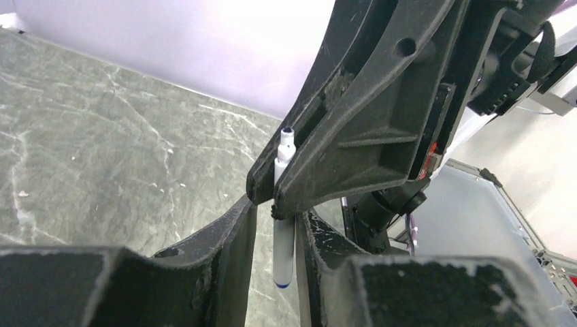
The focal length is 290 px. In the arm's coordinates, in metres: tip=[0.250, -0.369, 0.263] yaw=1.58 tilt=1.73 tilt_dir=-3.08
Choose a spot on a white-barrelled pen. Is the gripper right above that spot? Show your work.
White-barrelled pen: pixel (283, 233)
Where the gripper would land: (275, 199)
Gap right in the picture ≈ 0.002 m
Gap up in the picture ≈ -0.024 m
Picture right, in the arm's axes = (cos(yaw), sin(yaw)) = (cos(1.58), sin(1.58)) = (-0.009, 1.000)
Picture up, in the arm's axes = (-sin(yaw), cos(yaw)) = (-1.000, -0.009)
Move = gap right × picture right + gap up × picture up = 0.002 × (-0.009, 1.000) + (-0.024) × (-1.000, -0.009) = (0.024, 0.002) m
Target = tip + move = (0.250, -0.369) + (0.024, 0.002) = (0.274, -0.367) m
Distance to move = √(0.024² + 0.002²) = 0.024 m
Lined up (within 0.02 m)? 0.024 ≥ 0.02, so no
